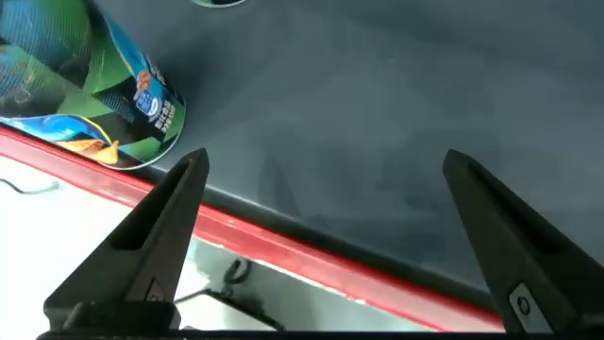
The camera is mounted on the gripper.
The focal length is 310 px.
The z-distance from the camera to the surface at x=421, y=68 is 18.9 centimetres.
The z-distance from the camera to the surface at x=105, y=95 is 13.1 centimetres.
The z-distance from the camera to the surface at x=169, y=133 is 17.7 centimetres.
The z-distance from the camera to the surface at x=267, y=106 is 19.0 centimetres.
